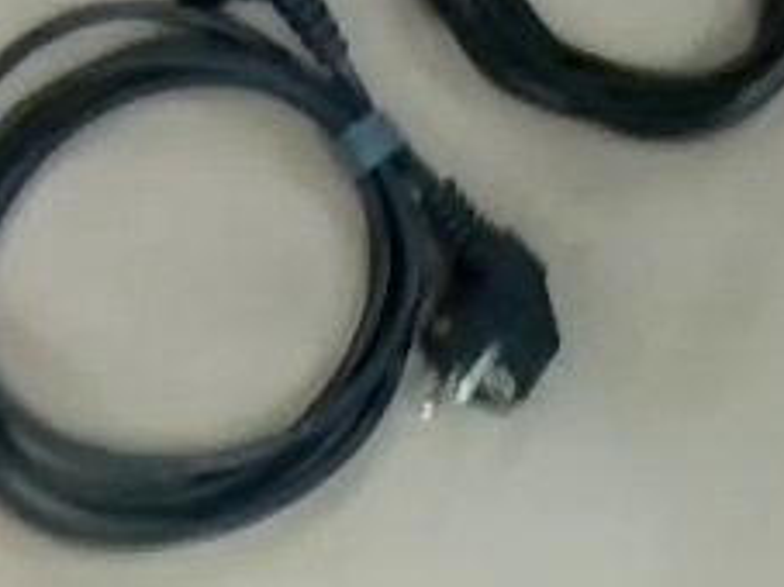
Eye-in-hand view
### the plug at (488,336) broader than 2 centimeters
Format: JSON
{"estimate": true}

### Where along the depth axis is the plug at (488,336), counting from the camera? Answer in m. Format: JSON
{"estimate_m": 0.346}

